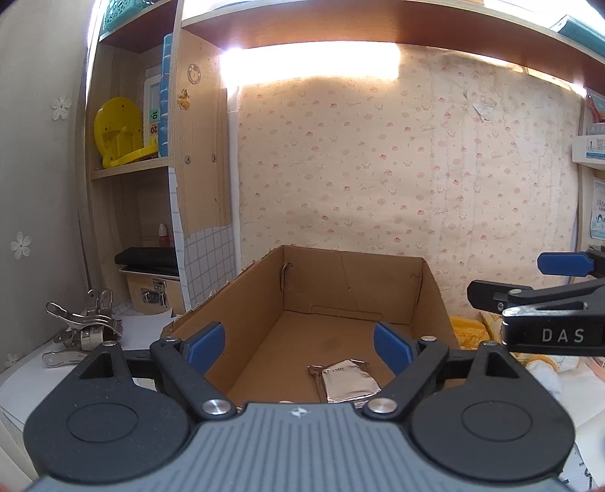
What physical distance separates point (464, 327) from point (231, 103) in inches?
19.33

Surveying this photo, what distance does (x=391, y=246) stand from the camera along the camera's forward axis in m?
0.40

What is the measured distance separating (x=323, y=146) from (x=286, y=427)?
38.4 cm

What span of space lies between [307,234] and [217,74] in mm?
290

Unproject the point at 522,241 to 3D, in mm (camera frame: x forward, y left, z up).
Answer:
(333, -343, 23)

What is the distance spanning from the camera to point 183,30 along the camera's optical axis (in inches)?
9.99

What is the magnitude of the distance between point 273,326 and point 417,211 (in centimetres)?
27.4

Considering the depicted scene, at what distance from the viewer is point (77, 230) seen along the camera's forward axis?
0.35m

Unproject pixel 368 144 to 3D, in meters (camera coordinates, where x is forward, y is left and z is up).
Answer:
(0.364, -0.097, 0.155)

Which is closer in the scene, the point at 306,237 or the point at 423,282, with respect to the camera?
the point at 423,282

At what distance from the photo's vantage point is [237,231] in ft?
1.51

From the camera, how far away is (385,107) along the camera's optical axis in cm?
34.0

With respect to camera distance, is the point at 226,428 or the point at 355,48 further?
the point at 355,48

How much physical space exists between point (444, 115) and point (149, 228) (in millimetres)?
537

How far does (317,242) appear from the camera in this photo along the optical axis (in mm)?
430

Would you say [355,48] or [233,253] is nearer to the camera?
[355,48]

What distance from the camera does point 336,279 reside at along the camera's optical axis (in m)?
0.43

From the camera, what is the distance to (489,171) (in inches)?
12.58

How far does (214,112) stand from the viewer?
36.5 centimetres

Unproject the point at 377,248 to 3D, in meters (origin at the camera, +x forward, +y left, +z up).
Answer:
(0.407, -0.116, 0.011)

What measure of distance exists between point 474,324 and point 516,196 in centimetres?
20.0
